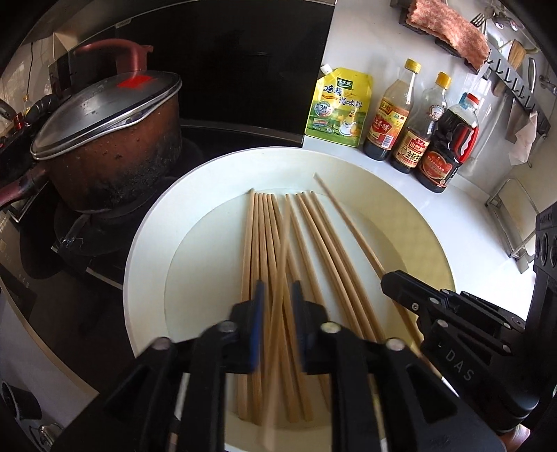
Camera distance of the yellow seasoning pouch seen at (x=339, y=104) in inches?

15.1

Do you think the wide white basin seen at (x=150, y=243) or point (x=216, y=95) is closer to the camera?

wide white basin seen at (x=150, y=243)

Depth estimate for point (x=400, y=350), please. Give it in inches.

2.4

